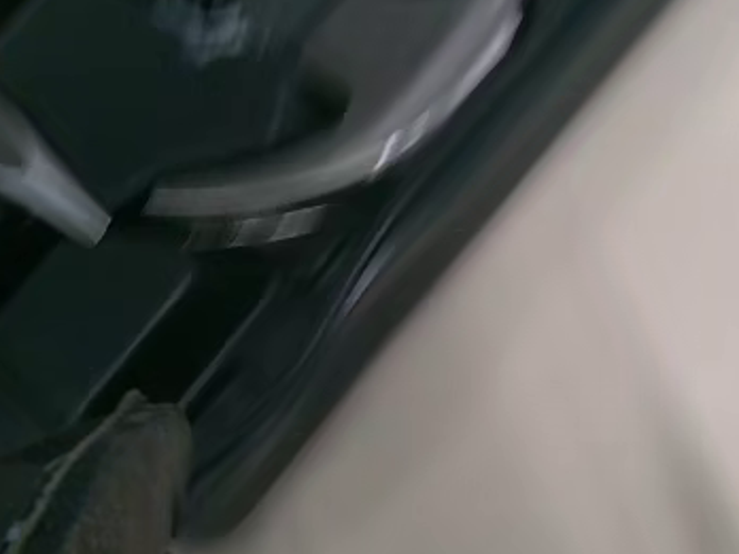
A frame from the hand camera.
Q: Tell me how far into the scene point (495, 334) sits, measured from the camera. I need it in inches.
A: 7 inches
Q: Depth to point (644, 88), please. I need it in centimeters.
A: 19 centimeters
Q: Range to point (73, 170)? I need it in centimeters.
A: 19 centimeters
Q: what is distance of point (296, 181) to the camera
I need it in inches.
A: 7 inches
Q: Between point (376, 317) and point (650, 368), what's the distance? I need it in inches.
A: 2 inches
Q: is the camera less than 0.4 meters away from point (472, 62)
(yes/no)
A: yes
